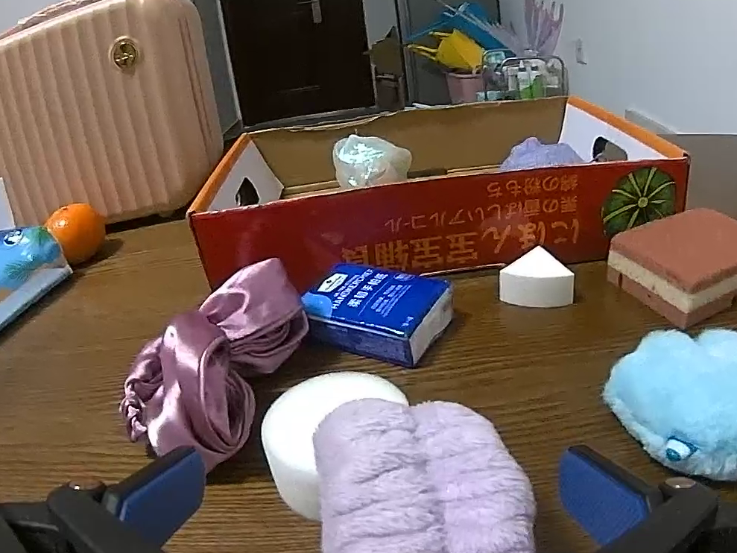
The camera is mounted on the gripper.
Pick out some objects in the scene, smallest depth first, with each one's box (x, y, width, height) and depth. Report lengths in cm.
white round object: [261, 373, 148, 148]; 21.0 cm
purple satin scrunchie: [120, 259, 188, 211]; 21.1 cm
blue tissue pack: [302, 264, 150, 103]; 28.3 cm
white wedge sponge: [499, 246, 76, 62]; 31.2 cm
lavender folded towel: [499, 137, 86, 35]; 44.2 cm
orange fruit: [45, 203, 61, 63]; 45.6 cm
red cardboard box: [188, 98, 501, 193]; 51.0 cm

